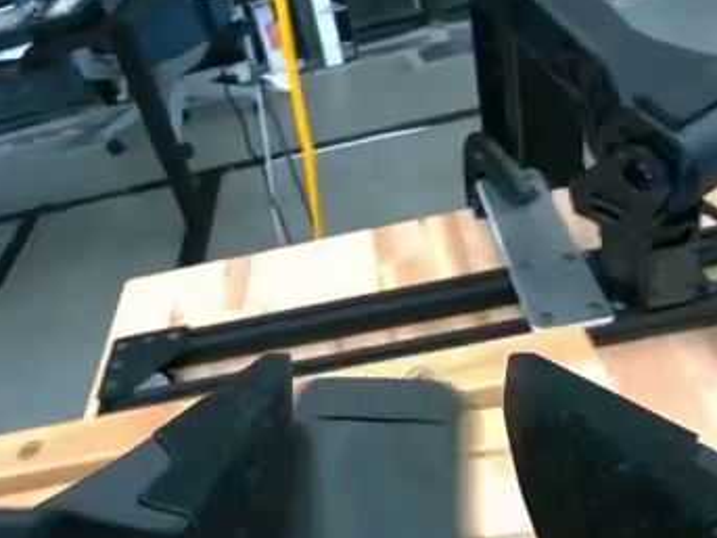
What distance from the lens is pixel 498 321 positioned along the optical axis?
45.8 cm

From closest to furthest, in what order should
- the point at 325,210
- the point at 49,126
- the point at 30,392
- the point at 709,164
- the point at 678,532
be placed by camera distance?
the point at 678,532, the point at 709,164, the point at 30,392, the point at 325,210, the point at 49,126

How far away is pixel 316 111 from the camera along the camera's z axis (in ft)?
8.857

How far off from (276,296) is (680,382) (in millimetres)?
291

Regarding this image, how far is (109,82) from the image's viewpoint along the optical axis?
289.5 centimetres

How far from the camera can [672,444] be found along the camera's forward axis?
7.4 centimetres

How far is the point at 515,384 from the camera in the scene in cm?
10.3

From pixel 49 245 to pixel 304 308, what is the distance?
205.4 cm

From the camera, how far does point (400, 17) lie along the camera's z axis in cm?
321.6

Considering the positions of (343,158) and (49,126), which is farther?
(49,126)

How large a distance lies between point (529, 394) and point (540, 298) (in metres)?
0.371

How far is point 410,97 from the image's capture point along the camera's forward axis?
8.638 feet

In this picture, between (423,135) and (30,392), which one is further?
(423,135)

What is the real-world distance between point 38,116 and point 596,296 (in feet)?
10.814

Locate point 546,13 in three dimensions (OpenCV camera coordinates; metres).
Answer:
(0.109, -0.148, 0.401)

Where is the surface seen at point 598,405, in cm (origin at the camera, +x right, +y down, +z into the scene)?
(3.0, 1.7, 8.6)

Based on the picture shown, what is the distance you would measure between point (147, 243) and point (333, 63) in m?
1.363

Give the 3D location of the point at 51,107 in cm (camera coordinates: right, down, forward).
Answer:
(-147.0, -76.9, 316.2)

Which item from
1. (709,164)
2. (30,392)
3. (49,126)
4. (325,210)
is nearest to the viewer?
(709,164)

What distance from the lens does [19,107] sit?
314.7 cm

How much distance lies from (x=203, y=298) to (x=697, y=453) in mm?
511

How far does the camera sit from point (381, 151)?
7.678ft

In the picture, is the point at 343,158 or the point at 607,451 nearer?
the point at 607,451
